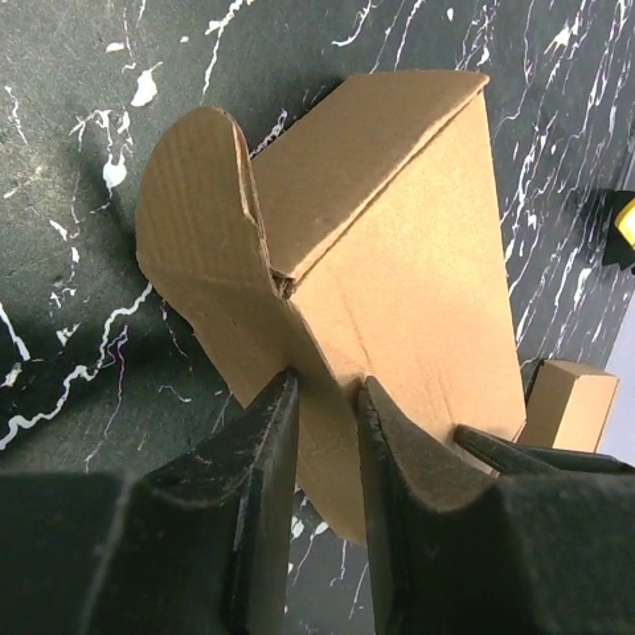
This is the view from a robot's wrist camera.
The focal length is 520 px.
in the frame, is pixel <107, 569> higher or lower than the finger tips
lower
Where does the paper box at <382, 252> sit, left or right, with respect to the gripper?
right
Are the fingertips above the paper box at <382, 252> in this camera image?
no
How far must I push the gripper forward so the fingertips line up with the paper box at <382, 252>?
0.7 inches
